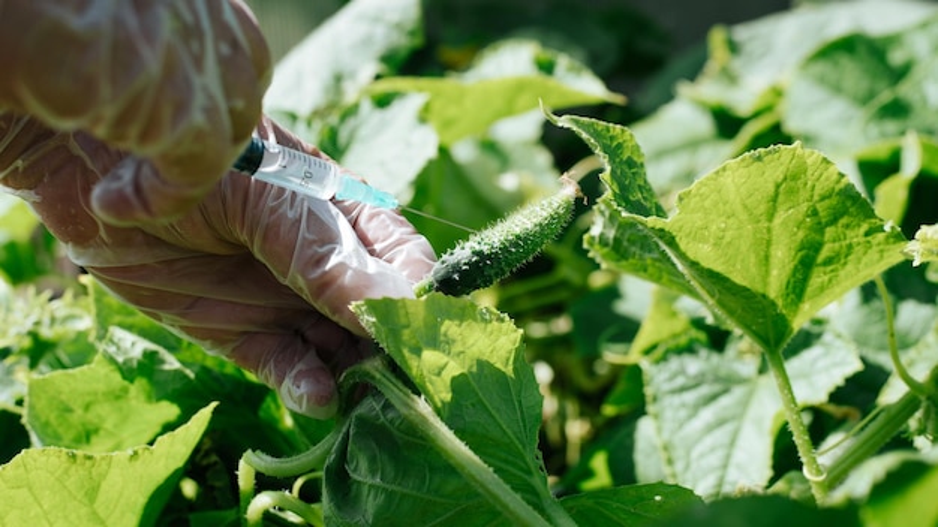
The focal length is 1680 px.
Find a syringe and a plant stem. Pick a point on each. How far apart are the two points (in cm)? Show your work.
Syringe: at (306, 174), depth ≈ 67.6 cm
Plant stem: at (797, 425), depth ≈ 66.0 cm
Difference in the image plane ≈ 21.8 cm
Depth difference = 67.6 − 66.0 = 1.6 cm
Straight-line distance = √(difference in the image plane² + depth difference²) = √(21.8² + 1.6²) = 21.9 cm
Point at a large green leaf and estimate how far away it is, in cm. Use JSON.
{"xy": [742, 234], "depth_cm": 65.0}
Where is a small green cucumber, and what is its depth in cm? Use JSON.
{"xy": [502, 246], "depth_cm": 62.8}
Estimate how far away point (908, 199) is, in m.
0.830
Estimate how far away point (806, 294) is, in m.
0.668
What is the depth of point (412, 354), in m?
0.602
